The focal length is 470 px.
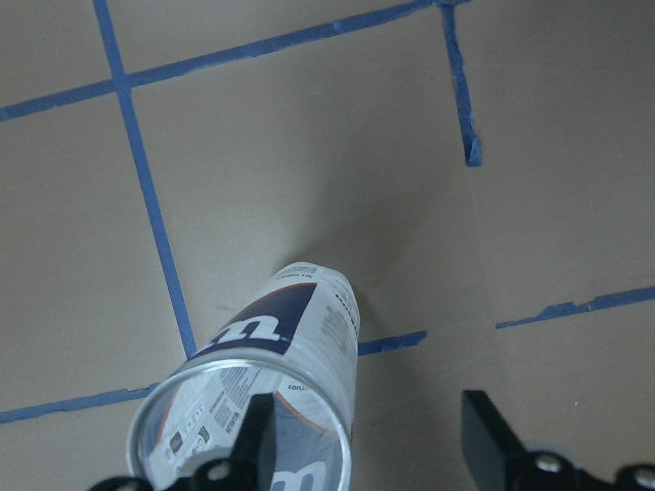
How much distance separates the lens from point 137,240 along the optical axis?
37.3 centimetres

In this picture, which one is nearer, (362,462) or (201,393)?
(201,393)

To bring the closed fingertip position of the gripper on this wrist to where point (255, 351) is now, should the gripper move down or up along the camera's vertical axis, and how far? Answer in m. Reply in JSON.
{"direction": "up", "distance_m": 0.022}

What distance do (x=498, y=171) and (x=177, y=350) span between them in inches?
11.28

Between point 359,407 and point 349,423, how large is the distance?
0.227m

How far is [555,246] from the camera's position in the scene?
353mm

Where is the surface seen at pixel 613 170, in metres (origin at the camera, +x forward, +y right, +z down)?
(0.343, 0.204, -0.054)

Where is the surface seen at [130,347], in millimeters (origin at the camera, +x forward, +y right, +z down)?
(385, -164, 84)

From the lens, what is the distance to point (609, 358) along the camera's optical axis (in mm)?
362

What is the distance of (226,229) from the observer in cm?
36.7

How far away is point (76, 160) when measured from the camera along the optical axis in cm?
36.7

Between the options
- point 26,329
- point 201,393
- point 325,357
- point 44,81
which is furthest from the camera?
point 26,329

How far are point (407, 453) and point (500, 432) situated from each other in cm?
28.4

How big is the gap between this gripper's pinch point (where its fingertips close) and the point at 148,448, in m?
0.081

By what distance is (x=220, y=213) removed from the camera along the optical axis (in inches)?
14.40

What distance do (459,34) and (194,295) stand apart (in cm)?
27.8

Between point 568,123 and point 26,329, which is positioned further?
point 26,329

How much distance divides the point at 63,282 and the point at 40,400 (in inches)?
4.16

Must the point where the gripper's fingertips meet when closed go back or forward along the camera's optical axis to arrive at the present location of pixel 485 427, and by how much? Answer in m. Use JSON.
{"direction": "back", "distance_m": 0.032}

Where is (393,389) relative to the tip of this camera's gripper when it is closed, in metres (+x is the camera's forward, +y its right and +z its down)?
(0.215, 0.037, 0.056)

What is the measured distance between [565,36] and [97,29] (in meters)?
0.340

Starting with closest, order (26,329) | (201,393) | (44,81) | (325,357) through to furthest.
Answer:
(325,357), (201,393), (44,81), (26,329)

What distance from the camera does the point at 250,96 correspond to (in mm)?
352

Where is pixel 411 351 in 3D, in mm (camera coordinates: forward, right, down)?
(371, 63, 84)

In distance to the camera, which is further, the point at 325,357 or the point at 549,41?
the point at 549,41

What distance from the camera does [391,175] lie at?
0.353 m

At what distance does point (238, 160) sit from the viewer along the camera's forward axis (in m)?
0.359
